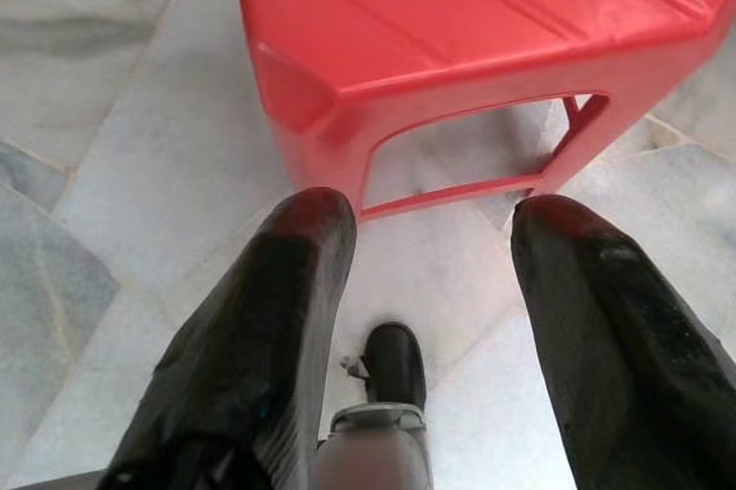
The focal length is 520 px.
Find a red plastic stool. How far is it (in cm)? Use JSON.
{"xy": [396, 17], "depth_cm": 24.4}
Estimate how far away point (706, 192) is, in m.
0.70
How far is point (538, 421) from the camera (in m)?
0.63
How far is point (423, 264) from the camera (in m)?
0.66
